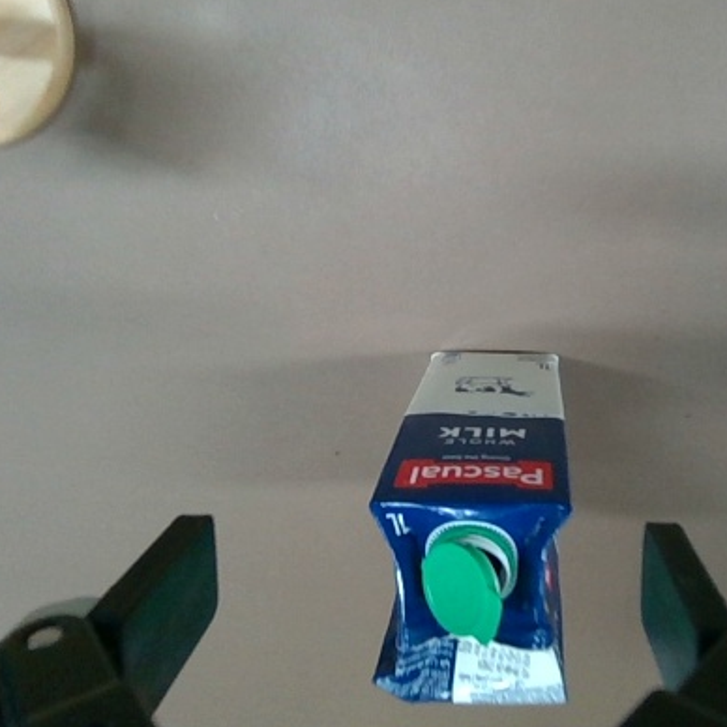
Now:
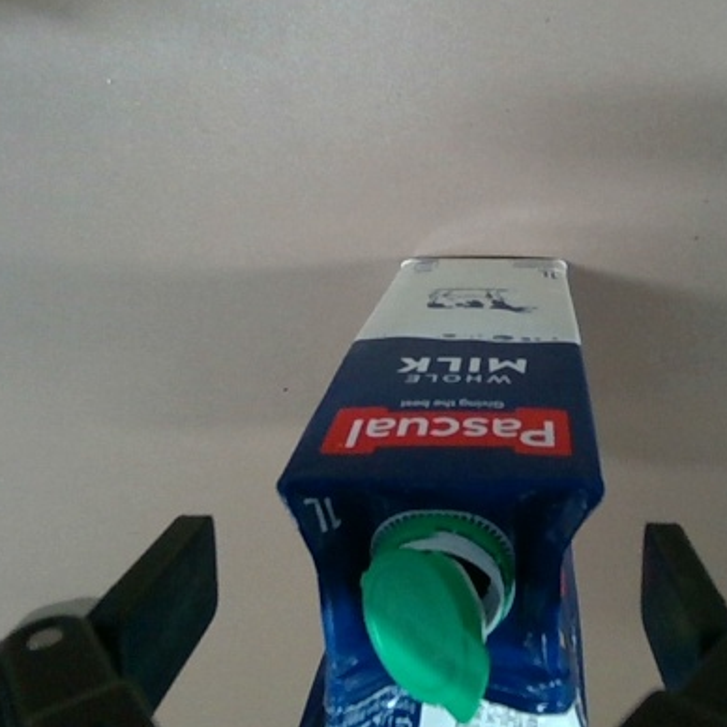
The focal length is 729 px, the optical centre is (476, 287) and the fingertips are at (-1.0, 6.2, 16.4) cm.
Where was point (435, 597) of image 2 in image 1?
[469, 572]
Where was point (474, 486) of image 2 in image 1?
[492, 508]
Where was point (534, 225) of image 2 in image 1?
[534, 326]
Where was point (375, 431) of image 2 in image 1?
[427, 474]
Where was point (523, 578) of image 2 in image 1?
[522, 565]
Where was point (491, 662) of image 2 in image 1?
[501, 617]
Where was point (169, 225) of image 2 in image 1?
[254, 324]
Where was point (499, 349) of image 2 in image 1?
[507, 422]
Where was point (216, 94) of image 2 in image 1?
[295, 225]
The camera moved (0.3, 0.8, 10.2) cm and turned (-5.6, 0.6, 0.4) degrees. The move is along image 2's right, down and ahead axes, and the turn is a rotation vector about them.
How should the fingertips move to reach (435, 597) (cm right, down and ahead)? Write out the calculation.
Match in image 1: (469, 572)
Lens distortion: small
Corrected for the turn = (469, 572) rotated by (5.6, -0.6, -0.4) degrees = (463, 493)
Disparity in y = 493 - 597 = -104 px
Pixels from centre = 493 - 287 = 206 px
Depth = (focal length × move down - pixels from centre × move ahead) / disparity = (729 × 0.8 - 206 × 10.2) / (-104) = (583.2 - 2101.2) / (-104) = -1518 / (-104) = 14.6 cm
Right of the camera = (x - centre x) × depth / focal length = (435 - 476) × 14.6 / 729 = -0.8 cm
Down from the camera = (y - centre y) × depth / focal length = (597 - 287) × 14.6 / 729 = 6.2 cm
From the fingertips = (right, down, depth) - fingertips = (-0.8, 6.2, 14.6) - (-1.0, 6.2, 16.4) = (0.2, 0.0, -1.8) cm
Between the fingers? yes
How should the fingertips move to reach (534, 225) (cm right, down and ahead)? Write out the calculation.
Match in image 1: (534, 326)
Lens distortion: small
Corrected for the turn = (534, 326) rotated by (5.6, -0.6, -0.4) degrees = (526, 254)
Disparity in y = 254 - 225 = 29 px
Pixels from centre = 254 - 287 = -33 px
Depth = (focal length × move down - pixels from centre × move ahead) / disparity = (729 × 0.8 - (-33) × 10.2) / 29 = (583.2 - (-336.6)) / 29 = 919.8 / 29 = 31.7 cm
Right of the camera = (x - centre x) × depth / focal length = (534 - 476) × 31.7 / 729 = 2.5 cm
Down from the camera = (y - centre y) × depth / focal length = (225 - 287) × 31.7 / 729 = -2.7 cm
From the fingertips = (right, down, depth) - fingertips = (2.5, -2.7, 31.7) - (-1.0, 6.2, 16.4) = (3.5, -8.9, 15.3) cm
Between the fingers? no
